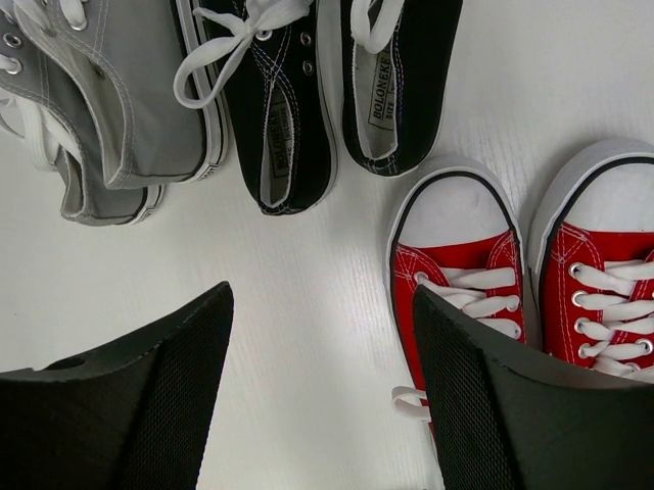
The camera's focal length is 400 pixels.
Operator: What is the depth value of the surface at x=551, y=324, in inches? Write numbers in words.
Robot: ten inches
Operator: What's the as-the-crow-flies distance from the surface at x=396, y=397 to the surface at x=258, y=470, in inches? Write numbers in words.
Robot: seven inches
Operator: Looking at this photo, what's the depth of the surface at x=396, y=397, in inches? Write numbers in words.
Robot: ten inches
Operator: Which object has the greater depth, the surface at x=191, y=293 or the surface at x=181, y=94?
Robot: the surface at x=191, y=293
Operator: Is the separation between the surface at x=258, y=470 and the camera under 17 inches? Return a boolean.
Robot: true
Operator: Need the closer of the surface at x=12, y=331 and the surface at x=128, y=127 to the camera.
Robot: the surface at x=128, y=127
